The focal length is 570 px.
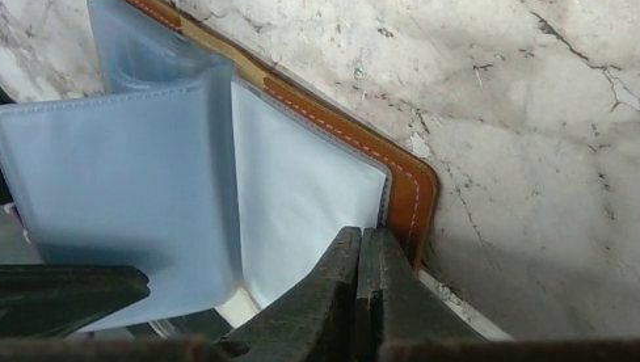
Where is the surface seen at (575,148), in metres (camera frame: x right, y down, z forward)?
(0.047, -0.006, 0.100)

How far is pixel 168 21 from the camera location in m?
0.186

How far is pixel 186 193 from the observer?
0.620 ft

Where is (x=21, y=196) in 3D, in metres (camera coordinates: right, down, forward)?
(-0.088, 0.004, 0.180)

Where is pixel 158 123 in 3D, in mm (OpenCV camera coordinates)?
(-47, -17, 174)

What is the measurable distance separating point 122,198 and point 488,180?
118 millimetres

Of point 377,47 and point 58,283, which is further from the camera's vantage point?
point 58,283

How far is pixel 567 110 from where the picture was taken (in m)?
0.098

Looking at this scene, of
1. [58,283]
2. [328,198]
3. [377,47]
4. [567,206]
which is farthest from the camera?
[58,283]

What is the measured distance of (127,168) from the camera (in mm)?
180

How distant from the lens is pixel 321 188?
15.8cm

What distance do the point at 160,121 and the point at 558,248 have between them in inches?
4.63

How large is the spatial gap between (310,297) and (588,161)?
0.183ft

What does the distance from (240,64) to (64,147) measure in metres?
0.056

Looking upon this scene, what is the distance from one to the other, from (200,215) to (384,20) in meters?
0.101

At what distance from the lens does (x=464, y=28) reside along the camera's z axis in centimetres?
10.8

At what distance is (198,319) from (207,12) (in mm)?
178

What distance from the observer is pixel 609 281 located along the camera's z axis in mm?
106

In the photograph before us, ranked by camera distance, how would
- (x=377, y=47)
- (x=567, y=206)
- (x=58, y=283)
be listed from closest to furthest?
(x=567, y=206) < (x=377, y=47) < (x=58, y=283)

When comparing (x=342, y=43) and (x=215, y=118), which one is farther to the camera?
(x=215, y=118)

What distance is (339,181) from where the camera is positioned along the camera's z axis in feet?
0.495

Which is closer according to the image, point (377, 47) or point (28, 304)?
point (377, 47)

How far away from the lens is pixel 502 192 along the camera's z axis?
11.7 cm
